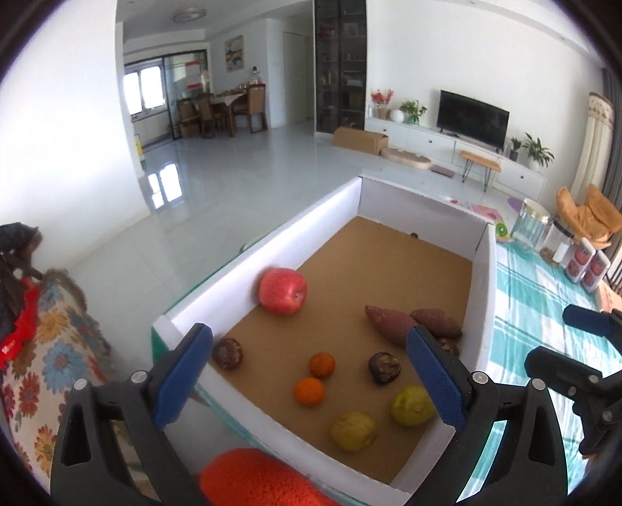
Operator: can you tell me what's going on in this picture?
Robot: a gripper camera looks down into an open box of fruit and vegetables, with a bright living and dining area behind it.
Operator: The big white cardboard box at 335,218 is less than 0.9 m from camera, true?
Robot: yes
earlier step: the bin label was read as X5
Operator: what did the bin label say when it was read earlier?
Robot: the bin label was read as X5.
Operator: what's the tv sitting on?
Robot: the tv is on a long white cabinet against the wall.
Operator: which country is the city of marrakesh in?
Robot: morocco
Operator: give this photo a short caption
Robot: produce in an open box at home
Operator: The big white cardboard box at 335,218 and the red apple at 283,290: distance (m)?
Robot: 0.21
